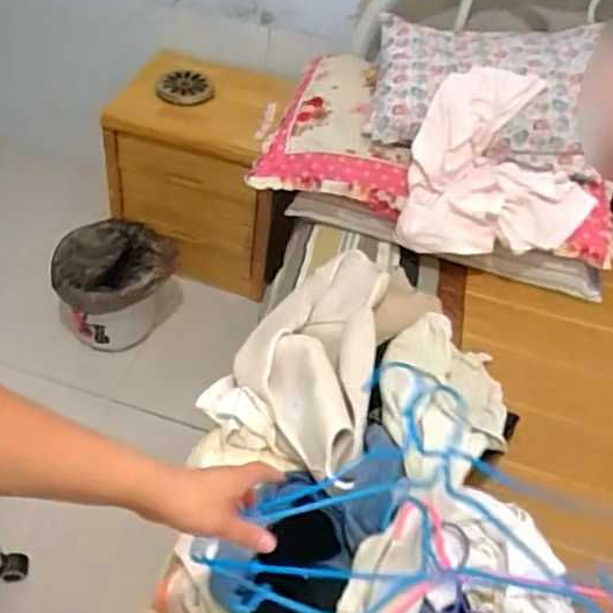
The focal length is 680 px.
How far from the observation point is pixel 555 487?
1.210 metres

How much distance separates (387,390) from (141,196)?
113.6 cm

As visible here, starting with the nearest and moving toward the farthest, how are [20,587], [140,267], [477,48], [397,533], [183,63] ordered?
[397,533] → [20,587] → [477,48] → [140,267] → [183,63]

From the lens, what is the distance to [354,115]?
152.0cm

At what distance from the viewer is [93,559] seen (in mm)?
1398

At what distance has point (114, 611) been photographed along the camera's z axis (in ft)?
4.495

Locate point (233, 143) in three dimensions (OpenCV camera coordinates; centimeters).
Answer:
(-18.7, -41.3, 171.9)

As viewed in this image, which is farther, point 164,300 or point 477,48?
point 164,300

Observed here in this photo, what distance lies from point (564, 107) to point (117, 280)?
1.049 m

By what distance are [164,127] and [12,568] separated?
1140 millimetres

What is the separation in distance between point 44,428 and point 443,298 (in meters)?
1.097

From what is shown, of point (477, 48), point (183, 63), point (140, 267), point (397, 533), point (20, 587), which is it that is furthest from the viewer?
point (183, 63)

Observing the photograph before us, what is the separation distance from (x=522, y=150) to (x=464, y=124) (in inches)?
5.53

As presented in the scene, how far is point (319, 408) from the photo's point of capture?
110.2 centimetres

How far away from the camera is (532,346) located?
1.409 meters

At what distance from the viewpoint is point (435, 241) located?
4.751ft

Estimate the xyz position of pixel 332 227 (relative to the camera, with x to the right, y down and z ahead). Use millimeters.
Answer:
(58, -184, 1603)

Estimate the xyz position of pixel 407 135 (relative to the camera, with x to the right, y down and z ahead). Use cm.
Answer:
(20.4, -35.3, 142.9)

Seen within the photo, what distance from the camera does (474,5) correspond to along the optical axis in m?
1.578

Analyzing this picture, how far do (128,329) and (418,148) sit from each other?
0.846 metres

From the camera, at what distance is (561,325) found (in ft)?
4.743

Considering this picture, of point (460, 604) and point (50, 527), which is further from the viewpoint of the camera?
point (50, 527)
